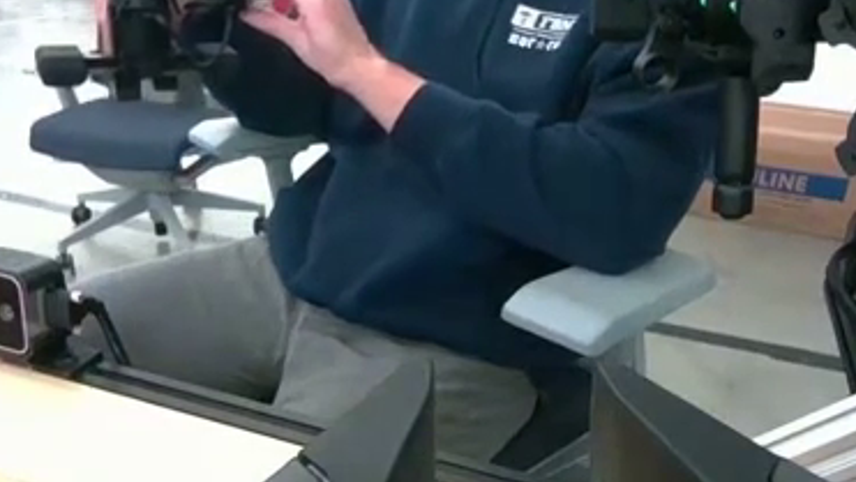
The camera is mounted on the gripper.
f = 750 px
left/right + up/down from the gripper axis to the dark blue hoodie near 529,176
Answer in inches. Right by 1.8 in, down by 2.6 in
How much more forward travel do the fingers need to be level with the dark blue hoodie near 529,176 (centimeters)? 41.0 cm
